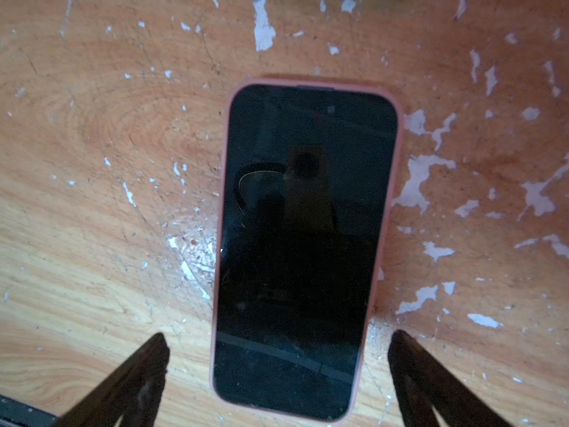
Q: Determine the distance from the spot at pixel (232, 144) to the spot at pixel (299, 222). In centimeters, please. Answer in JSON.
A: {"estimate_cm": 4.5}
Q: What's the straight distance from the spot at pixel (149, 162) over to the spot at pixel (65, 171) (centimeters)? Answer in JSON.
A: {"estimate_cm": 4.7}
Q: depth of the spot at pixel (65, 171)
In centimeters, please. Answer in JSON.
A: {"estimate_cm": 12.4}
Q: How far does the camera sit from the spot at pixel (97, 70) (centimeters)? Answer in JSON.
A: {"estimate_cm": 11.4}
